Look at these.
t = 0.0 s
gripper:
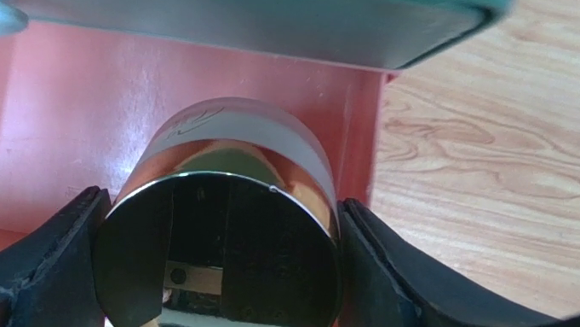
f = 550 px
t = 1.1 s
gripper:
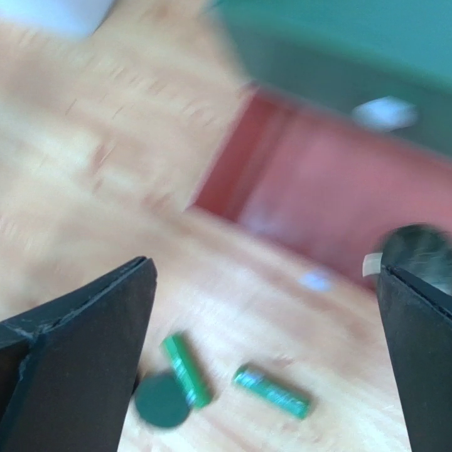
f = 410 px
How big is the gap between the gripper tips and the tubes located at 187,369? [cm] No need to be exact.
24 centimetres.

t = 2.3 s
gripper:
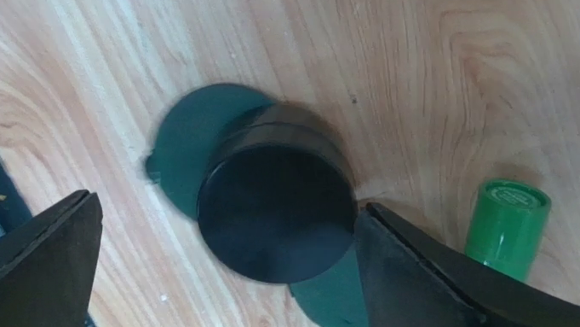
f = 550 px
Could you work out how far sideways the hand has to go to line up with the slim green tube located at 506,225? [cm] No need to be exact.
Right 8 centimetres.

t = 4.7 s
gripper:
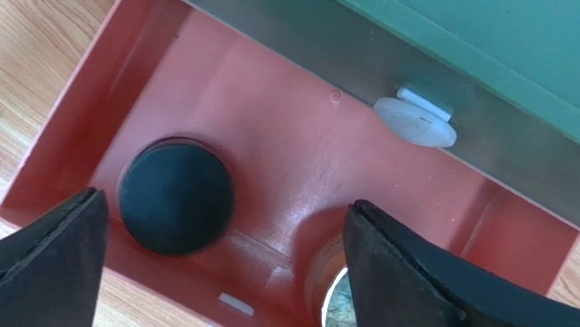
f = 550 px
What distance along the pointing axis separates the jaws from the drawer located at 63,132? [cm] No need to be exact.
6 centimetres.

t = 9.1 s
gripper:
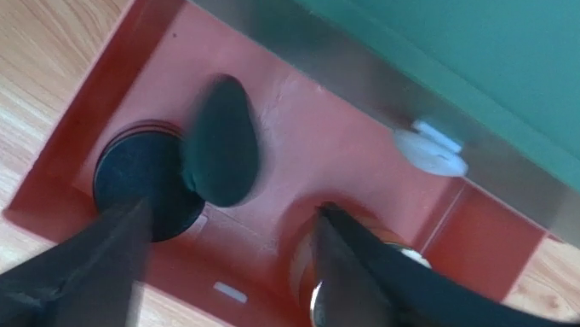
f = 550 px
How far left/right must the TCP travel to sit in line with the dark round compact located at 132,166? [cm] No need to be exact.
Left 4 centimetres.

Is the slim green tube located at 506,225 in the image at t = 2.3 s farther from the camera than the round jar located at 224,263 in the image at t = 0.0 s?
Yes.

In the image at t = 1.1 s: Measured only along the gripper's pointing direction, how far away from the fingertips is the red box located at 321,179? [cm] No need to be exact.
15 centimetres.

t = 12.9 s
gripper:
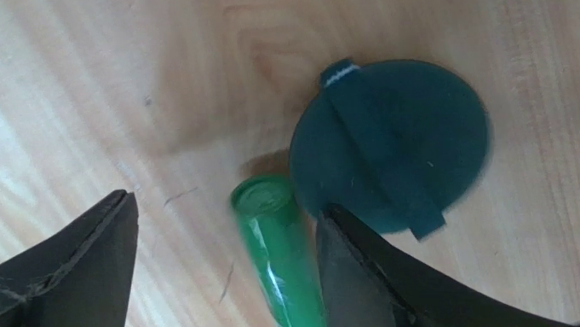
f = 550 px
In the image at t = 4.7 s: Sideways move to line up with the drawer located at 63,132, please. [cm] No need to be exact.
Left 6 centimetres.

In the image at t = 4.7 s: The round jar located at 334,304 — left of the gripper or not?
No.

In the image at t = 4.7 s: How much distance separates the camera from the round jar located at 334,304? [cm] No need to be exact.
20 centimetres.

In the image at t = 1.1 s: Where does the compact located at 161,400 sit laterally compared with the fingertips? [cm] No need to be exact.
Left 9 centimetres.

